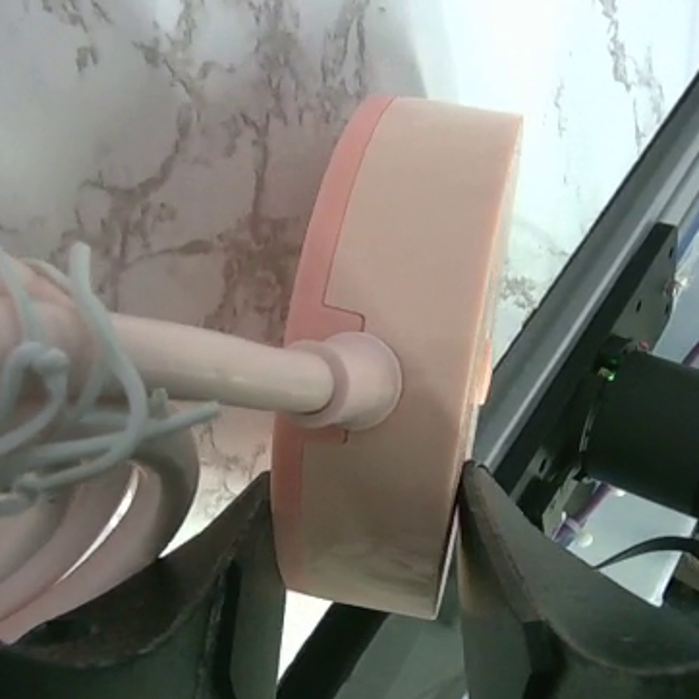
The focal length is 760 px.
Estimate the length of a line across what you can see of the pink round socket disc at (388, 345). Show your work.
True span ≈ 9.3 cm
Endpoints: (345, 603), (430, 102)
Span in pixels = √((430 − 345)² + (603 − 102)²) = 508 px
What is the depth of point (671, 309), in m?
0.420
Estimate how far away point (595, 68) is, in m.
0.262
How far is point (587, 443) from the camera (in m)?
0.332
